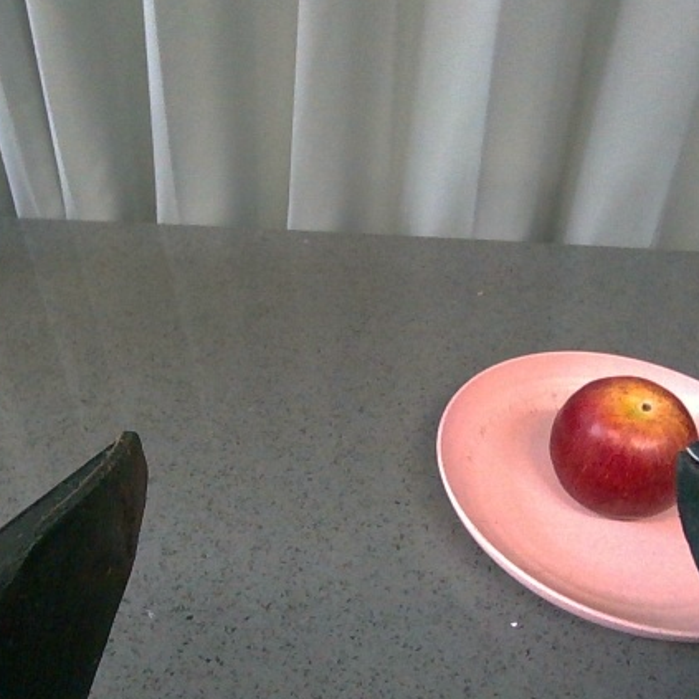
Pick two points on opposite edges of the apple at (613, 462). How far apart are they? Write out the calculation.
True size ≈ 8.1 cm
Edges: (595, 512), (644, 378)
Size in the image = √((644 − 595)² + (512 − 378)²) = 143 px
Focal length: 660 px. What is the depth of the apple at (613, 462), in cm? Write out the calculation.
Distance from the camera = focal length × true size / size in the image = 660 × 8.1 / 143 = 37.4 cm
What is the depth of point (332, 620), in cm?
33.7
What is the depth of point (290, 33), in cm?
64.2
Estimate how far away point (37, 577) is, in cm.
7.2
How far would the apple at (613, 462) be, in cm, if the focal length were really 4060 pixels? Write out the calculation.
Distance from the camera = focal length × true size / size in the image = 4060 × 8.1 / 143 = 230.0 cm
